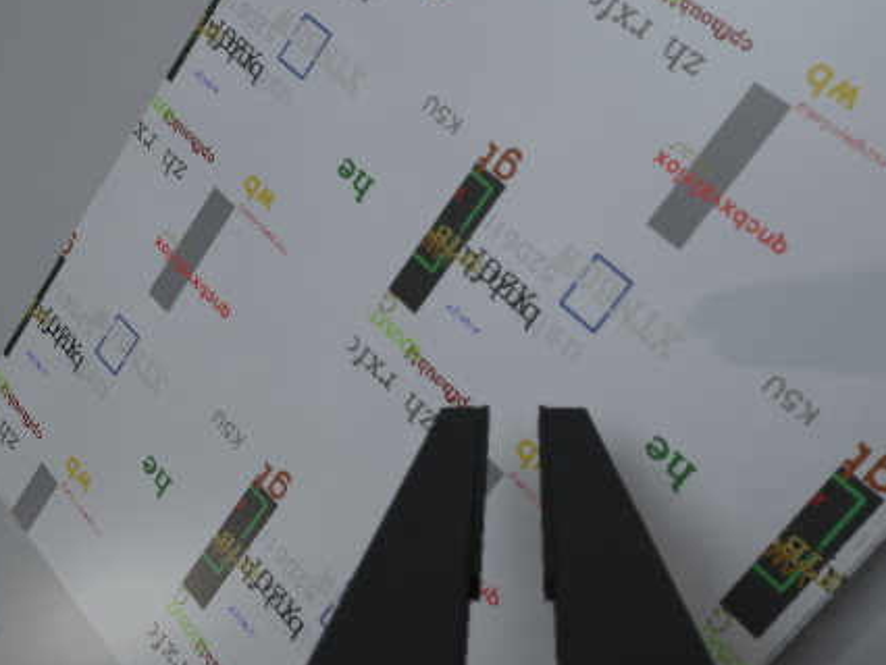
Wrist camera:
Aligning the TCP with the book near (614, 181) requires a shift to the right.
Taken left-right from the claw, the surface at (204, 510) is located 6.4 centimeters left.
In the end effector frame, the vertical misalignment between the approach axis and the book near (614, 181) is 2.6 centimeters up.
For a straight-on approach to the surface at (117, 113), shift the end effector 9.7 centimeters left and 2.0 centimeters up.
In the gripper frame, the vertical correction needed to align with the surface at (204, 510) is 4.5 centimeters down.
